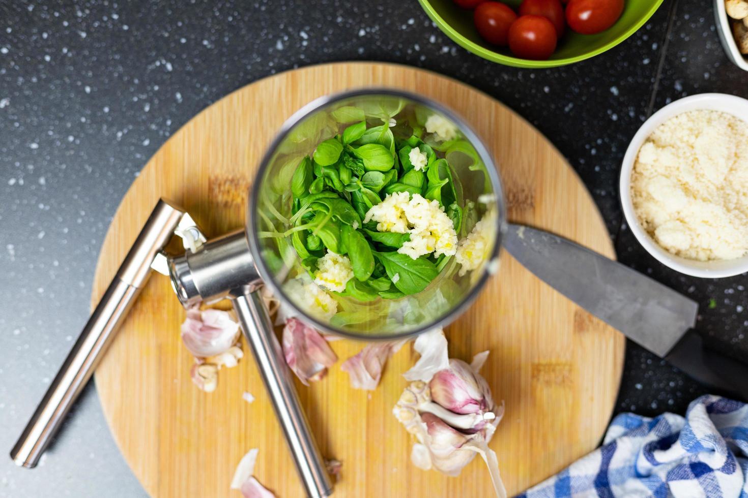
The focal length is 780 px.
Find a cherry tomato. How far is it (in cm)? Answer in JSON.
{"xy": [533, 37], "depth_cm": 37.1}
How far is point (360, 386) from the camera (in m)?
0.38
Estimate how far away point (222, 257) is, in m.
0.35
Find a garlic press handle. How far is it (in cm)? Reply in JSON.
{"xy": [95, 334], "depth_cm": 37.0}
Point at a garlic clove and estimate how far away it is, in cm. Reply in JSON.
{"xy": [306, 351], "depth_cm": 37.5}
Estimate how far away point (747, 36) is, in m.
0.39
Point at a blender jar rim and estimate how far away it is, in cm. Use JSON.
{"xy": [321, 106], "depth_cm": 30.6}
